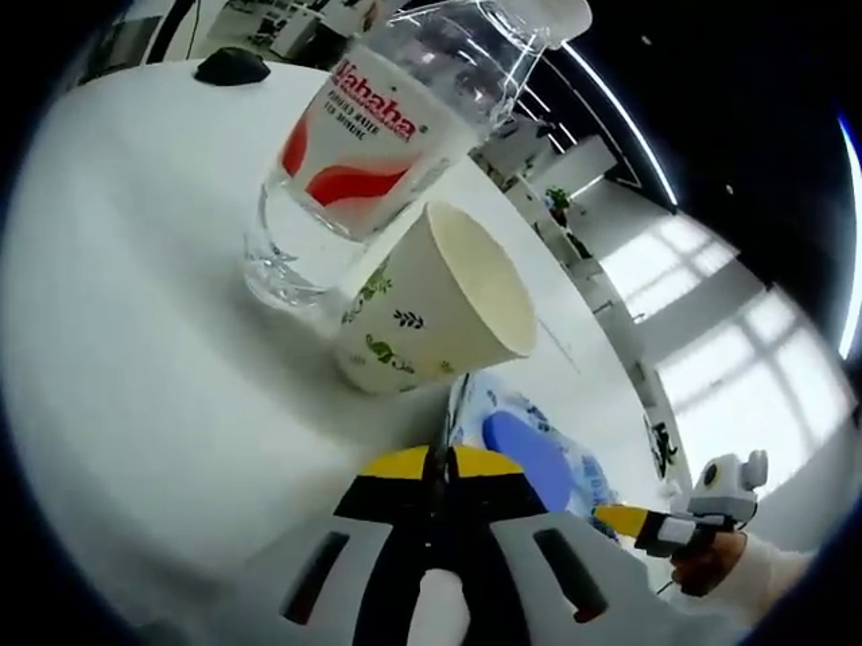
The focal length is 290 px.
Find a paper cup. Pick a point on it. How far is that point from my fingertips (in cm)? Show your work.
Where the fingertips would meet: pixel (435, 431), depth ~ 12.4 cm
Paper cup: pixel (441, 312), depth ~ 9.0 cm
Forward = object depth - fingertip depth = 9.0 - 12.4 = -3.4 cm
Right of the fingertips ~ 0.3 cm
Down from the fingertips ~ -5.3 cm
Distance = sqrt(forward**2 + right**2 + down**2) = sqrt((-3.4)**2 + 0.3**2 + (-5.3)**2) = 6.3 cm
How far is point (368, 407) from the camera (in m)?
0.14
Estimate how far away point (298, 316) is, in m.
0.13
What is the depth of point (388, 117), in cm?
6.1
